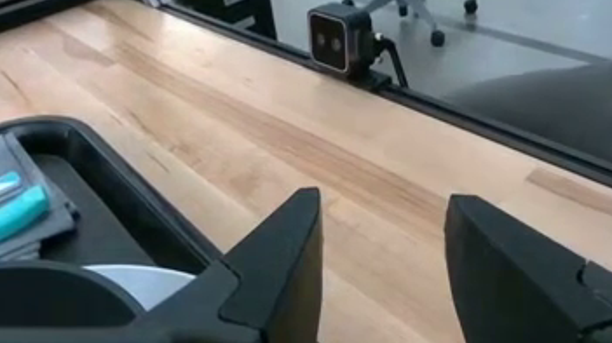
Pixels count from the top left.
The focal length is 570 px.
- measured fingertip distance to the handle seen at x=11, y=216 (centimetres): 27
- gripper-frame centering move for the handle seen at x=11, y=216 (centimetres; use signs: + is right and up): [-18, -10]
